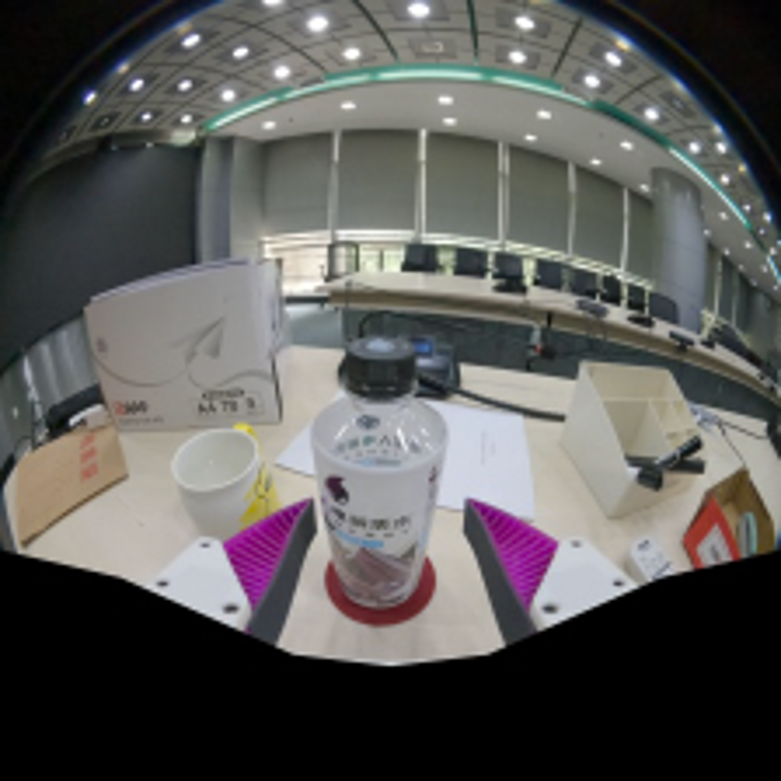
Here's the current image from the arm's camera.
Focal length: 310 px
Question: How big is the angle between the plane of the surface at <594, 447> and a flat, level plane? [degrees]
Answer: 89

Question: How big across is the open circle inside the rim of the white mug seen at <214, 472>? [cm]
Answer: 8

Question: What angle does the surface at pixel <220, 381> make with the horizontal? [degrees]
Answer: 86

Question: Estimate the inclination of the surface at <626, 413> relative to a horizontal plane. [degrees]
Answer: 87

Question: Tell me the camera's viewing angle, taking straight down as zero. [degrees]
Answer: 63

